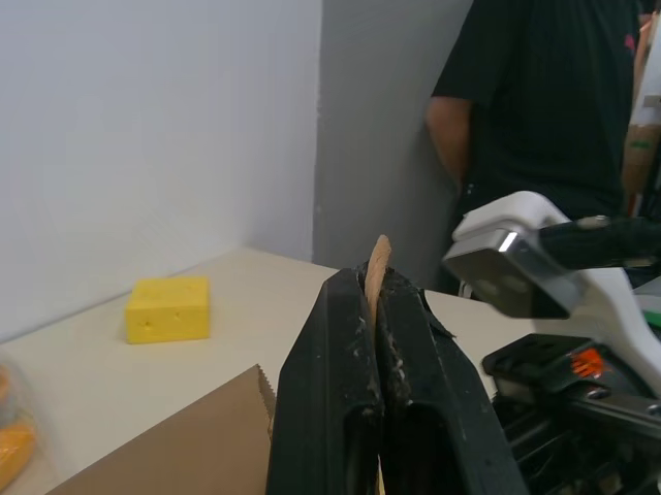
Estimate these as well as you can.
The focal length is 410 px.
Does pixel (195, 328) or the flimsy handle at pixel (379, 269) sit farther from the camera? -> pixel (195, 328)
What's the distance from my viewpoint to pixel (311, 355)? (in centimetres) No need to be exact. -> 7
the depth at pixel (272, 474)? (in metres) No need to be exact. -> 0.05
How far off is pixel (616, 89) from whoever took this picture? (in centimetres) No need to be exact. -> 88
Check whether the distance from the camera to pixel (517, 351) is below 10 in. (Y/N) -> Y
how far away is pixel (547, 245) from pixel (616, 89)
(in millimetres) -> 997
